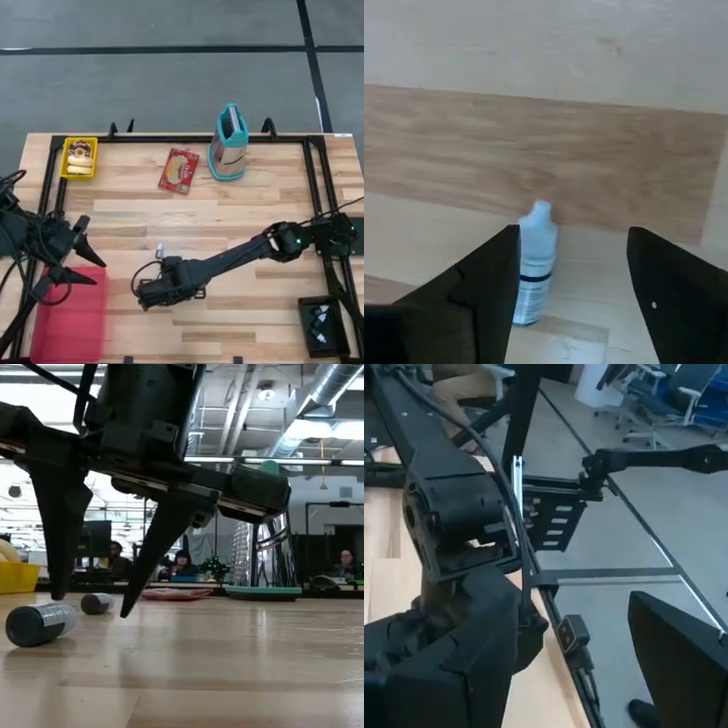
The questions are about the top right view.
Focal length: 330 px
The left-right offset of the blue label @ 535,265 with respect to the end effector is 1.4 cm to the left.
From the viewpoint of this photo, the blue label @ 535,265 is 11.8 cm away.
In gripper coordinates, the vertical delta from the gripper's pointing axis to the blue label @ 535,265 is 1.3 cm down.
